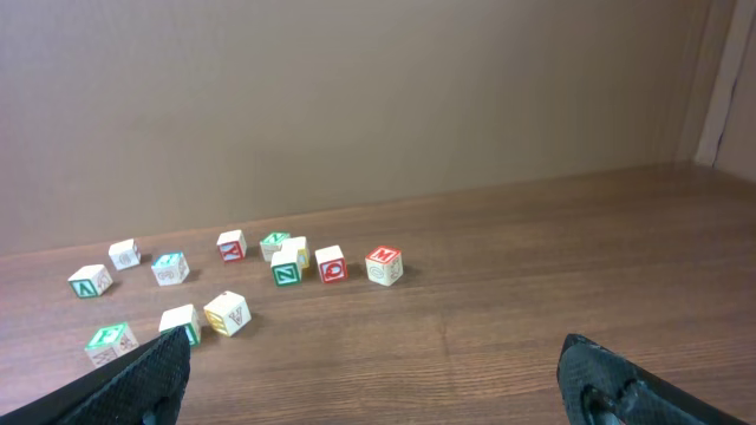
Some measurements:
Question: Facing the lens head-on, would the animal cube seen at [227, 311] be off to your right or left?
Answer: Right

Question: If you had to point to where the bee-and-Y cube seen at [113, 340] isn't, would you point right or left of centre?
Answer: Right

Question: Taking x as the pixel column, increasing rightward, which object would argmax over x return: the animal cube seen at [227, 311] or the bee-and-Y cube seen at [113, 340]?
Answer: The animal cube

